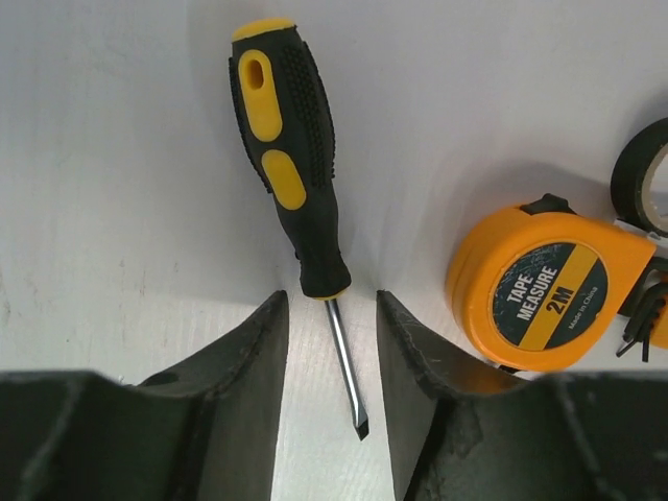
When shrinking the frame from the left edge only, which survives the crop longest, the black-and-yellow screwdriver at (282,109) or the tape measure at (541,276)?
the tape measure

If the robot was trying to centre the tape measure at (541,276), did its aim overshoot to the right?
no

